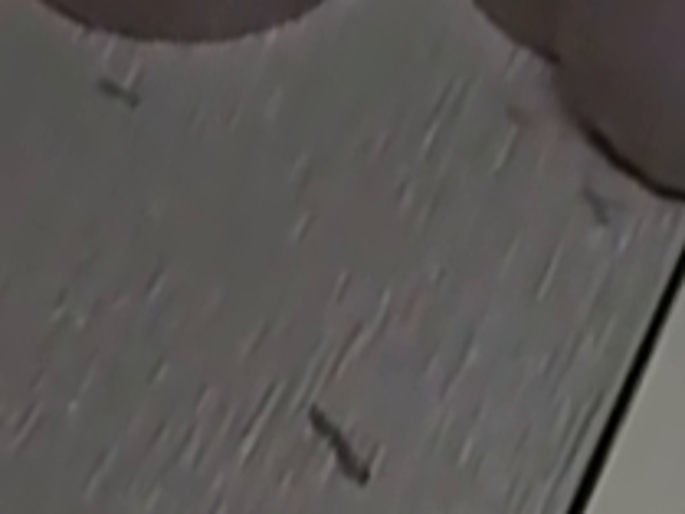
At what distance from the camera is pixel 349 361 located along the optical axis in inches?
17.45

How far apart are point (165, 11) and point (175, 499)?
0.134 meters

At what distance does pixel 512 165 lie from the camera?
476mm

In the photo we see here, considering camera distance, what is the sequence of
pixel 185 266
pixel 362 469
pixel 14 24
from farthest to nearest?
1. pixel 14 24
2. pixel 185 266
3. pixel 362 469

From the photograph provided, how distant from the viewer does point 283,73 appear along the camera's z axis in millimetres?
497

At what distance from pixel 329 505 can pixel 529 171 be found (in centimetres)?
9.5

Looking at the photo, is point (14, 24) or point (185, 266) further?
point (14, 24)

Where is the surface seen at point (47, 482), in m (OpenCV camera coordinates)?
(-0.058, 0.044, 0.427)

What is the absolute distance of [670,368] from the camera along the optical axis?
0.424 metres

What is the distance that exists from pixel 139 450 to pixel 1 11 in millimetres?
133

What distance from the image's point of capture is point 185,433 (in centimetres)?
43.3

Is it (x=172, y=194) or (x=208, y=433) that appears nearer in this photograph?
(x=208, y=433)

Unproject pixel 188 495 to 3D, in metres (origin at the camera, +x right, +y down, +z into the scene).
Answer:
(-0.030, 0.046, 0.425)

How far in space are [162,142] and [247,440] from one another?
0.088 meters

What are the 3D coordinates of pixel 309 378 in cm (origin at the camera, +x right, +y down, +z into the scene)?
(-0.7, 2.4, 43.9)

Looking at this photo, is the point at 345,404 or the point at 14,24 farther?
the point at 14,24

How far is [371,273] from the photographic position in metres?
0.453

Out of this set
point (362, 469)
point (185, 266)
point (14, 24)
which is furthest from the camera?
point (14, 24)

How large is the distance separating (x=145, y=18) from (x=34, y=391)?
10.9 centimetres

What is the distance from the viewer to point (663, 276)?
1.452 ft

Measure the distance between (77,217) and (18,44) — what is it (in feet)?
0.179

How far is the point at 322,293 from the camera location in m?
0.450

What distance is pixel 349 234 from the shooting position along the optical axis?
46.2 cm
